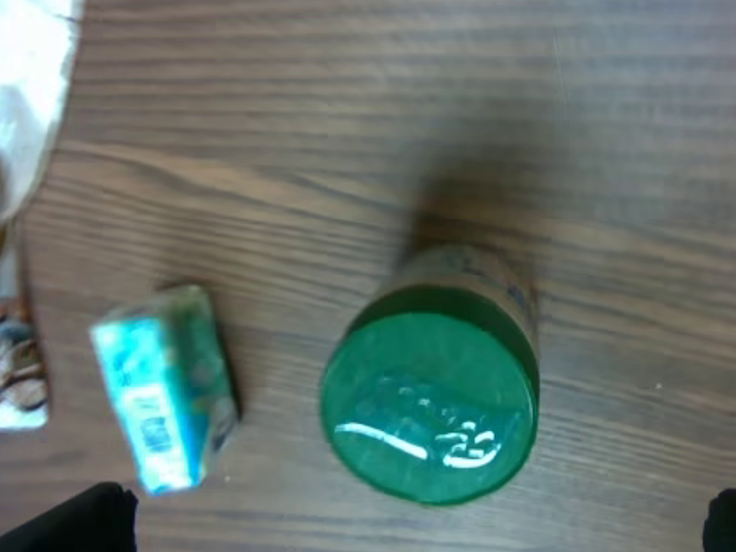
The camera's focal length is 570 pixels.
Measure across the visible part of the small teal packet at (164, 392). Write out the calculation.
Actual size ≈ 5.0 cm
Opposite edges: (115, 408), (229, 373)
Size in pixels = √((229 − 115)² + (408 − 373)²) = 119 px
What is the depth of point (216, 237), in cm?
25.0
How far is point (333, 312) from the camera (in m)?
0.253
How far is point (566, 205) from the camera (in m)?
0.223
